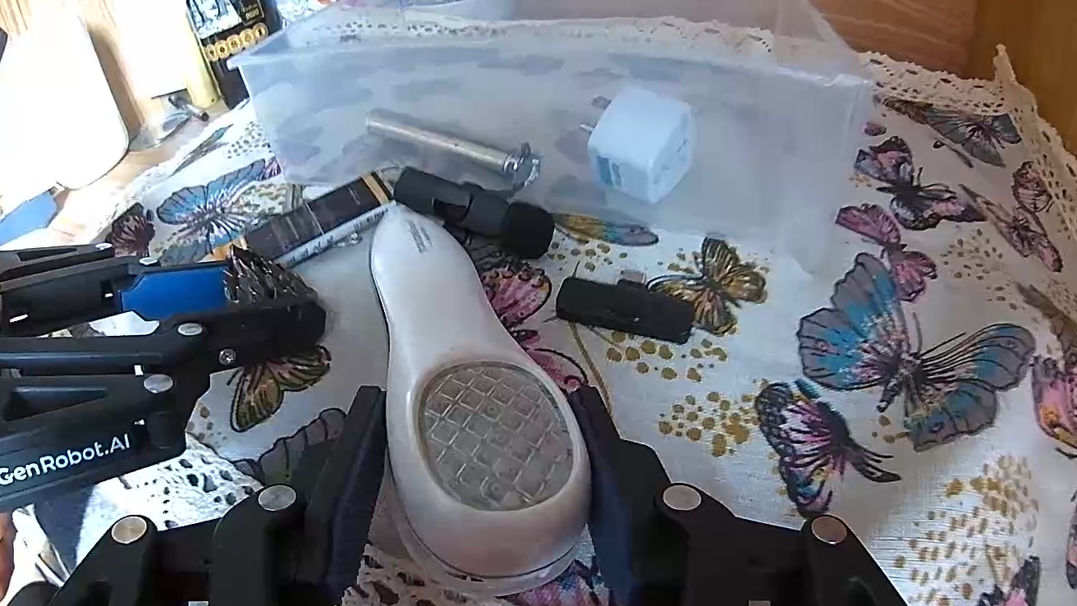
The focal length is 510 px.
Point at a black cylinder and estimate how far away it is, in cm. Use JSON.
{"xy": [478, 211], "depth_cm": 17.6}
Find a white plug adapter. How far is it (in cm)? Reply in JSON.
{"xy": [642, 144], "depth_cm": 16.0}
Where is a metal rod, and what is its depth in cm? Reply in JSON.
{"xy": [448, 140], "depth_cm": 19.2}
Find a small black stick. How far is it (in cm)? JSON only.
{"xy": [623, 304], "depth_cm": 15.5}
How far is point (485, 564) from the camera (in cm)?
8.6
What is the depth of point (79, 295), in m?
0.132
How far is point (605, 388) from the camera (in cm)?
13.7
